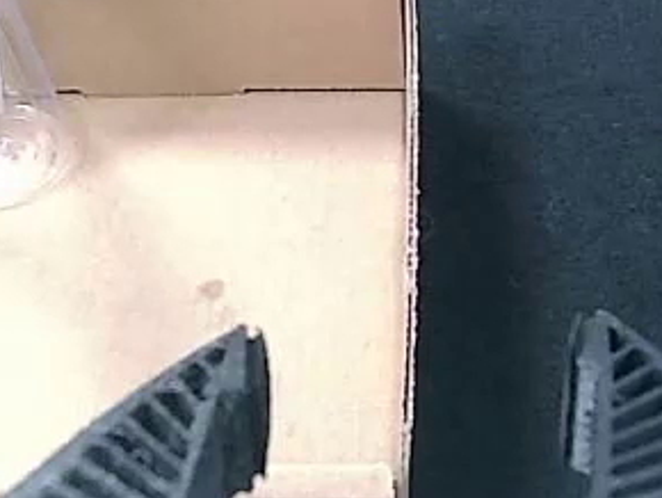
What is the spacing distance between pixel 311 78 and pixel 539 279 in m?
0.084

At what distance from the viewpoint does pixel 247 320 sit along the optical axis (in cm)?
24.9

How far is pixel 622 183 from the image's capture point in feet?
0.862

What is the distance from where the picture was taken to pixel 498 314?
0.246m

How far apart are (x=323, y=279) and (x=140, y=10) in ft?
0.276

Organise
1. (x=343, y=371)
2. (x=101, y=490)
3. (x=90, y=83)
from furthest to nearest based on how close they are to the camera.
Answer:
(x=90, y=83), (x=343, y=371), (x=101, y=490)

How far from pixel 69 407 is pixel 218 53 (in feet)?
0.327

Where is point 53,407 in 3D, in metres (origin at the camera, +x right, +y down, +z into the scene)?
(-0.064, 0.036, 0.242)

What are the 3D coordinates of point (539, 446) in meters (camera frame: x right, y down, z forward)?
(0.045, 0.043, 0.227)

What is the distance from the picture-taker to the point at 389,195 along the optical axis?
0.265 metres

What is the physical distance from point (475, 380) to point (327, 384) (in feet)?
0.111

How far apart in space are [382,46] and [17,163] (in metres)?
0.099

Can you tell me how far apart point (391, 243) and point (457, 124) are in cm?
4.4

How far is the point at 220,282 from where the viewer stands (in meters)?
0.256

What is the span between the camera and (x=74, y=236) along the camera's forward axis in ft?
0.878

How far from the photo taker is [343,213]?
0.863 feet

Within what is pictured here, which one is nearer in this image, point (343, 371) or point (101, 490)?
point (101, 490)

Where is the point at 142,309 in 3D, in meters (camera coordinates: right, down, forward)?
(-0.046, 0.015, 0.254)

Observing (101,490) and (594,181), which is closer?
(101,490)

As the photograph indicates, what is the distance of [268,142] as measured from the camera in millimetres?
278

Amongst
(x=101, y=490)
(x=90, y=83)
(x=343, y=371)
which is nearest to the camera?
(x=101, y=490)

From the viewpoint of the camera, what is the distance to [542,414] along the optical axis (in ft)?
0.757

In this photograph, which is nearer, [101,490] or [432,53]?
[101,490]
